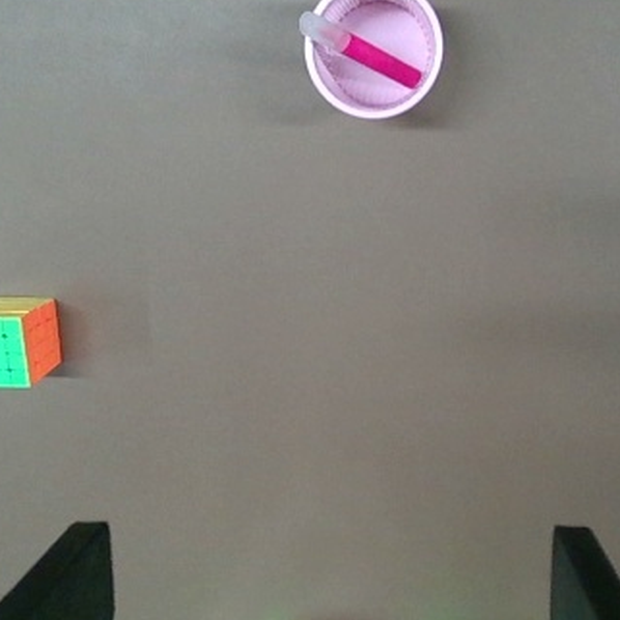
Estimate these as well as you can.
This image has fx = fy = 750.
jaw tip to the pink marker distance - 15.2 inches.
